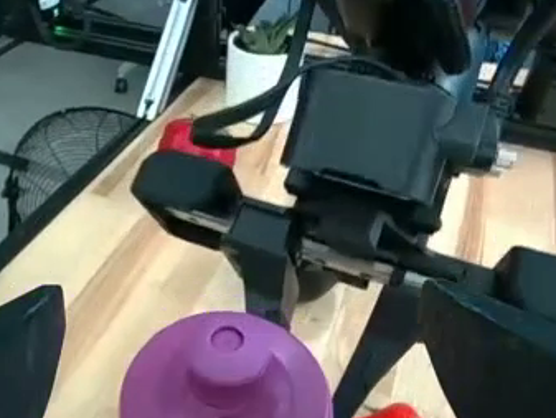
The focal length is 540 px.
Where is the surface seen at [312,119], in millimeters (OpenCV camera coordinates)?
(10, -27, 170)

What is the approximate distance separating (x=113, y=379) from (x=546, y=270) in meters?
0.234

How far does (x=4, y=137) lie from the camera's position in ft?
6.268

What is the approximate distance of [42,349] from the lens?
8.9 cm

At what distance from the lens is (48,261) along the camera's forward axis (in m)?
0.373

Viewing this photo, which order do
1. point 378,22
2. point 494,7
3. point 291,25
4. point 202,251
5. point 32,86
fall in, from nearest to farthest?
point 378,22 → point 494,7 → point 202,251 → point 291,25 → point 32,86

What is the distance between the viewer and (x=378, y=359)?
0.204m

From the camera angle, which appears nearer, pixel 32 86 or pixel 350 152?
pixel 350 152

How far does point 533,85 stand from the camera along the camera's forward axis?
0.540m

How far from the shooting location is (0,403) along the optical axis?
0.243 ft

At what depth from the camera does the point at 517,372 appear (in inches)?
3.34

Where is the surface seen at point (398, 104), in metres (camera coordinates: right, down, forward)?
(0.034, -0.030, 0.165)

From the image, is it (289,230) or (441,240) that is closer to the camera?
(289,230)

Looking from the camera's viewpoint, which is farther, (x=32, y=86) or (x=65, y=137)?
(x=32, y=86)

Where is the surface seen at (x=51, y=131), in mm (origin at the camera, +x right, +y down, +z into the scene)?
(-474, -163, 1077)

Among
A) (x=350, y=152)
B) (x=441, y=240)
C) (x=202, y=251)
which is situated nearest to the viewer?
(x=350, y=152)

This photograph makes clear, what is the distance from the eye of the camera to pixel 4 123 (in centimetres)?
198.9

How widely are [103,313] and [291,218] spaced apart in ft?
0.618

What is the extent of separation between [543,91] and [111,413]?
47.2 cm

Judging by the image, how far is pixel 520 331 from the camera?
0.284ft

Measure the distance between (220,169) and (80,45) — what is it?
53.0 centimetres

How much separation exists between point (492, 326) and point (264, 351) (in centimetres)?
4.2

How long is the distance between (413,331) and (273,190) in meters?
0.274
